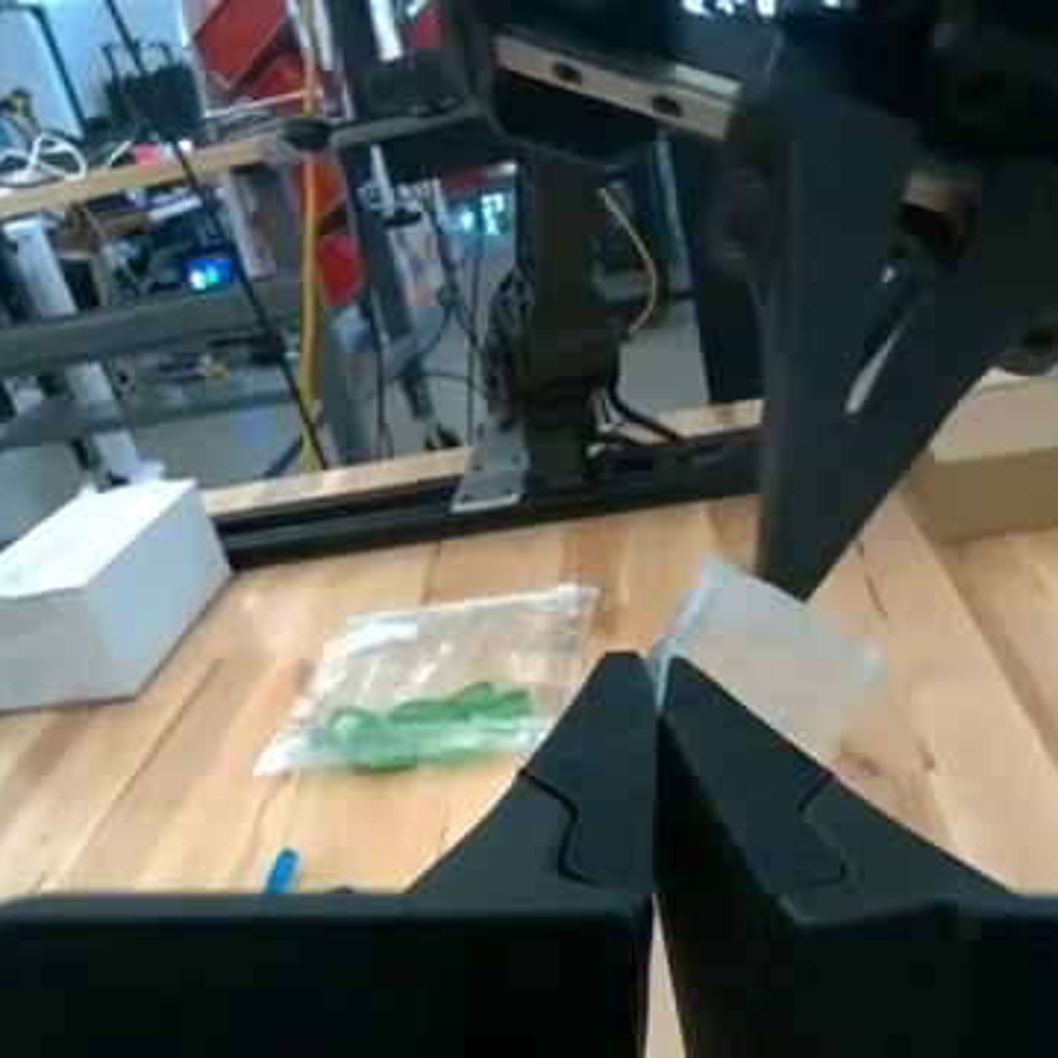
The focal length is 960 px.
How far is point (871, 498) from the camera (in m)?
0.160
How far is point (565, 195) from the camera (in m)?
0.541
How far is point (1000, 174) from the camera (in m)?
0.166
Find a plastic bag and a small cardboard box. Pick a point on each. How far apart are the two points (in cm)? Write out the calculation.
Plastic bag: pixel (445, 686), depth ≈ 51.8 cm
Small cardboard box: pixel (66, 621), depth ≈ 55.6 cm
Difference across the image ≈ 23.0 cm
Depth difference = 55.6 − 51.8 = 3.8 cm
Distance = √(difference across the image² + depth difference²) = √(23.0² + 3.8²) = 23.3 cm
